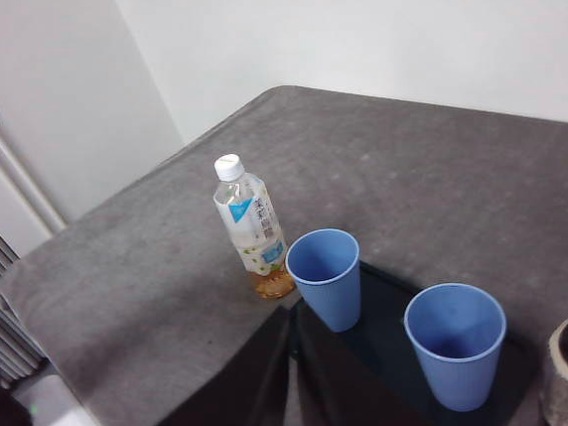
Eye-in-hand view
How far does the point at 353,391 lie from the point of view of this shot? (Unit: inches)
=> 3.1 in
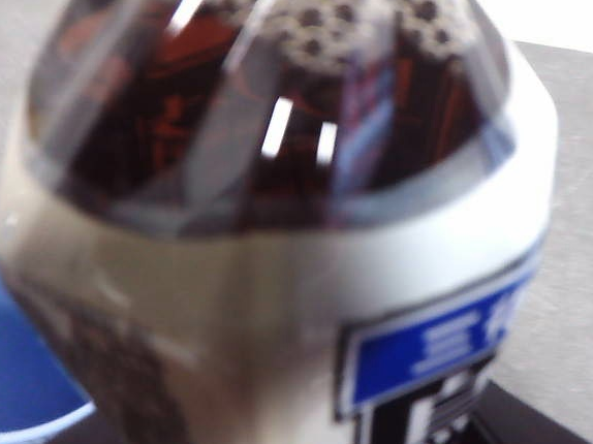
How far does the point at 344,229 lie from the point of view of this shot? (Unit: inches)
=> 6.1 in
